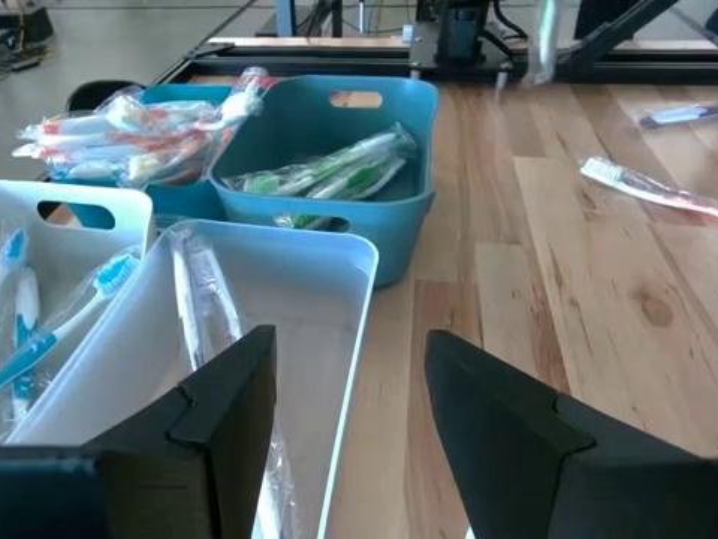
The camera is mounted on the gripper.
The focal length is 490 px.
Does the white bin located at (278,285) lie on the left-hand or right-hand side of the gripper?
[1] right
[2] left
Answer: [2] left
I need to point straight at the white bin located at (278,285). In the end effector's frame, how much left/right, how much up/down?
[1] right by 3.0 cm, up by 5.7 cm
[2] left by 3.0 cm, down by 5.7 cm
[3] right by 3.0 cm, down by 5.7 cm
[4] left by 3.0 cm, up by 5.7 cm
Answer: [2] left by 3.0 cm, down by 5.7 cm
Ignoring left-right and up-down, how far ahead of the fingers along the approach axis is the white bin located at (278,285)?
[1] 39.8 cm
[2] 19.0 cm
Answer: [2] 19.0 cm
